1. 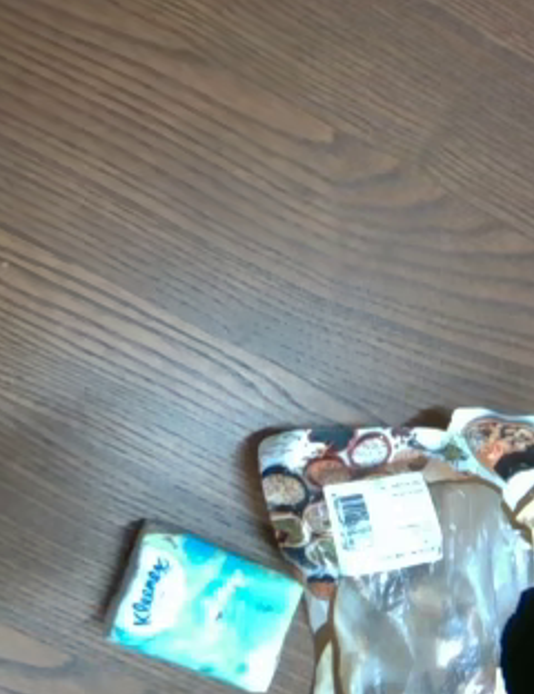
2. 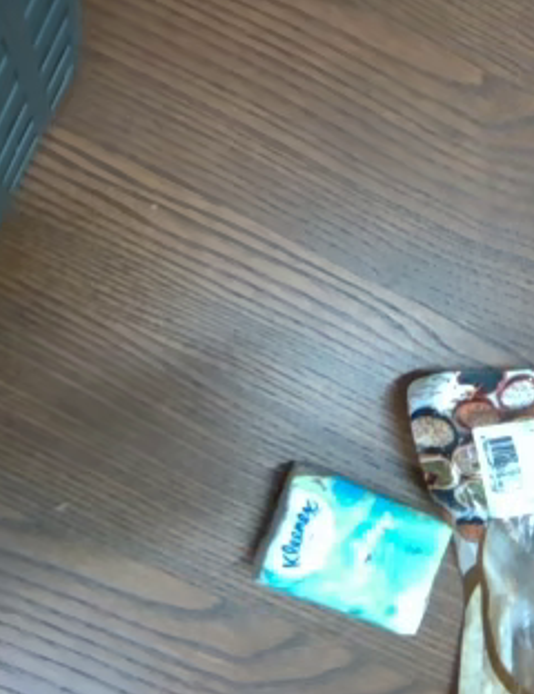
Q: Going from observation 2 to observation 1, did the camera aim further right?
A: yes
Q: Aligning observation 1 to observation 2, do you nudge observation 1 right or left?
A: right
